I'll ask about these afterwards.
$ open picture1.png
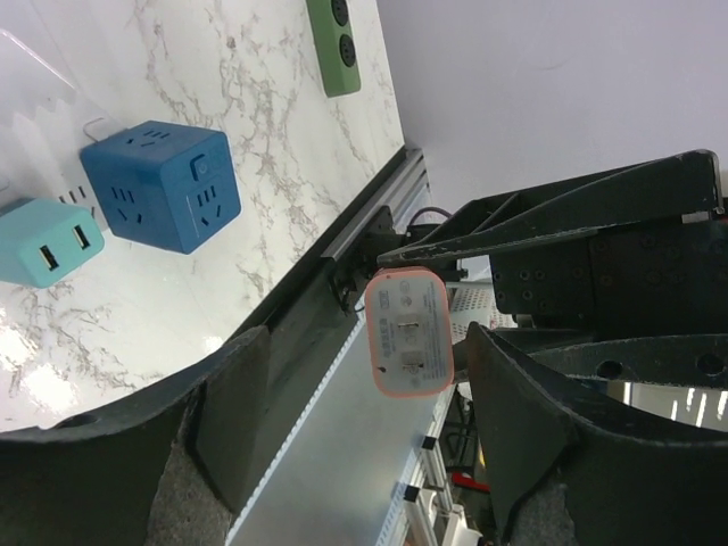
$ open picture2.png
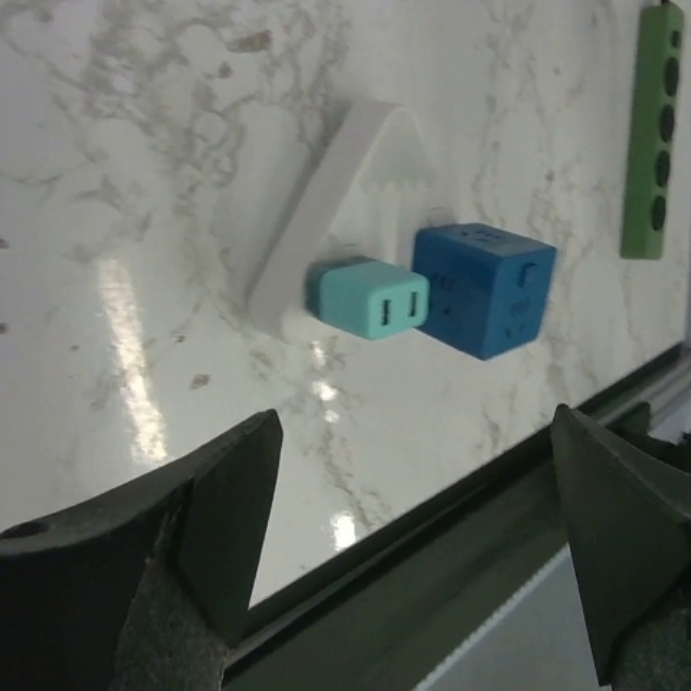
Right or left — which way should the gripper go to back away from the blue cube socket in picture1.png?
right
